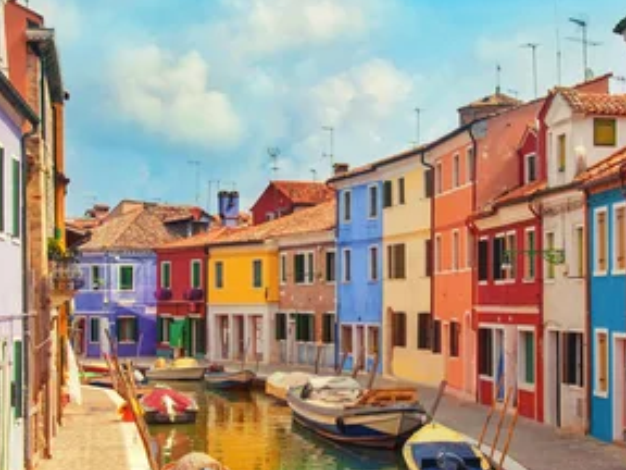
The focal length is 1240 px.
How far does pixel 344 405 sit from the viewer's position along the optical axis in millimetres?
32893

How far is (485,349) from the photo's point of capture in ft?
119

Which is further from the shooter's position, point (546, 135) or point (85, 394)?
point (85, 394)

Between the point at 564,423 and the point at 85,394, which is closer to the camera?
the point at 564,423

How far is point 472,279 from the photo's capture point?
123ft

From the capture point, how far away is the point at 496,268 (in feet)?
115

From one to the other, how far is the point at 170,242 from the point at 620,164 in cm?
4447

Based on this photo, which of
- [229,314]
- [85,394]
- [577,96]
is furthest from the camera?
[229,314]

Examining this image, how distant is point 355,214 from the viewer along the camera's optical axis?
50.8 metres

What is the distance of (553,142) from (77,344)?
126 ft

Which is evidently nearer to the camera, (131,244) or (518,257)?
(518,257)

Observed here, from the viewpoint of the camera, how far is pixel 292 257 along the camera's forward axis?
56952 millimetres

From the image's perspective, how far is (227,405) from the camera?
44523 mm

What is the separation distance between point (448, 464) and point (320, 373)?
89.3ft

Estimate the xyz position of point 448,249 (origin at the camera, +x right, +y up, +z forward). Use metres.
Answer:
(4.46, -0.46, 40.61)

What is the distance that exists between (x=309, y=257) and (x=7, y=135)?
3488 centimetres

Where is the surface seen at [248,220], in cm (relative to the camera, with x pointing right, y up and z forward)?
(-386, 84, 7574)

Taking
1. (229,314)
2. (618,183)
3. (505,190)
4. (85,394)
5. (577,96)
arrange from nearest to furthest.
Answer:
(618,183)
(577,96)
(505,190)
(85,394)
(229,314)

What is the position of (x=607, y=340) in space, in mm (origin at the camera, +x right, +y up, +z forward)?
(6275, -2241, 26096)

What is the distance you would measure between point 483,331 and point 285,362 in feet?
72.1

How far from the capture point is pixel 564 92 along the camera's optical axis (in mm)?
29483

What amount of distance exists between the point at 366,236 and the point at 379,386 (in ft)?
27.9

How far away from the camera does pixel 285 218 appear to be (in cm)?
6154
